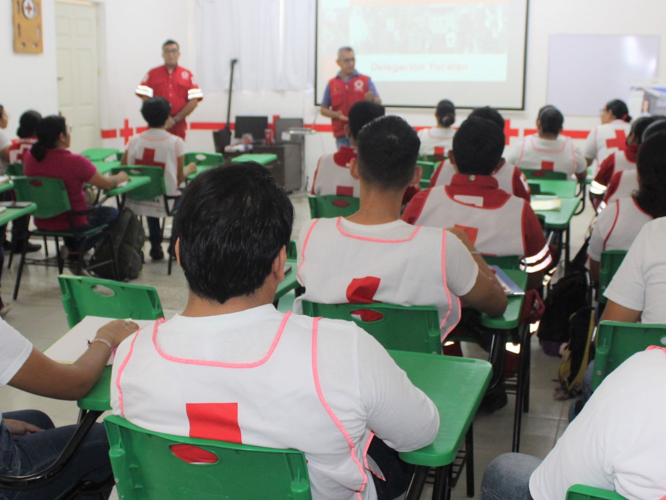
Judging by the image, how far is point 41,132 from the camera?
16.0ft

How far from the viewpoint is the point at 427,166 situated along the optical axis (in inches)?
215

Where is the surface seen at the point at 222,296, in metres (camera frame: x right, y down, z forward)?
(-0.19, 0.08, 1.35)

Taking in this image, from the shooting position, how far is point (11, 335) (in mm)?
1733

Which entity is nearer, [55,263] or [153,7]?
[55,263]

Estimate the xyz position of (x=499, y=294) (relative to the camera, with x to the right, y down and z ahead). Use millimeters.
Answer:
(498, 134, 2380)

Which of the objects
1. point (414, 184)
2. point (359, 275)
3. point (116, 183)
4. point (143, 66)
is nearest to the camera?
point (359, 275)

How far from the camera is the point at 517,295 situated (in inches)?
101

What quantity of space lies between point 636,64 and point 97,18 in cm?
635

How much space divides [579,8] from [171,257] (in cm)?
603

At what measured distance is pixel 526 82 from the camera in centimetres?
976

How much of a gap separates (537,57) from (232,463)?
30.2 feet

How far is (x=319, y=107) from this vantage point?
33.3ft

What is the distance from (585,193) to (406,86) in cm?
376

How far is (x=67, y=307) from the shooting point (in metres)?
2.43

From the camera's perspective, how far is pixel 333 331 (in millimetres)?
1315

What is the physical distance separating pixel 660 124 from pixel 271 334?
3524 mm

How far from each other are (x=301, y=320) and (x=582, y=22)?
905cm

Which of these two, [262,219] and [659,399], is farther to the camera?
[262,219]

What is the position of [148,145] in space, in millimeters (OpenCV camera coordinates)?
(-1362, -770, 5816)

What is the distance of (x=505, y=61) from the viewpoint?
32.1ft

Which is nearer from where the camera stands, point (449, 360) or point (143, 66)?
point (449, 360)

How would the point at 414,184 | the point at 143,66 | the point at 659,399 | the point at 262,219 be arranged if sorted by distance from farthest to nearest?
the point at 143,66 > the point at 414,184 > the point at 262,219 > the point at 659,399
